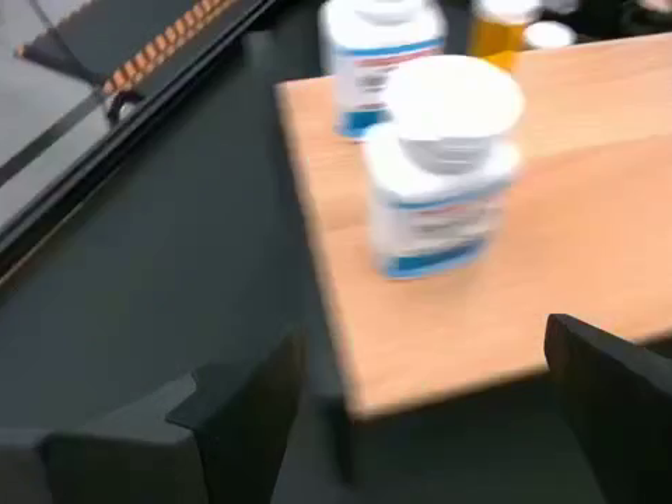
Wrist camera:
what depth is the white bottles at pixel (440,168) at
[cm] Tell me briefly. 14.3 cm from the camera.
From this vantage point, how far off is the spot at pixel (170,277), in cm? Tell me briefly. Depth: 37.7 cm.
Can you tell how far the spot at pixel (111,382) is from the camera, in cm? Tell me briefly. 33.4 cm.
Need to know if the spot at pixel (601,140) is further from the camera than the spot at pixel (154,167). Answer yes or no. no
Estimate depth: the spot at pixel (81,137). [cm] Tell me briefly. 161.4 cm, roughly.
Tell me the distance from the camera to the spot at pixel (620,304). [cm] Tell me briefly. Around 18.9 cm.
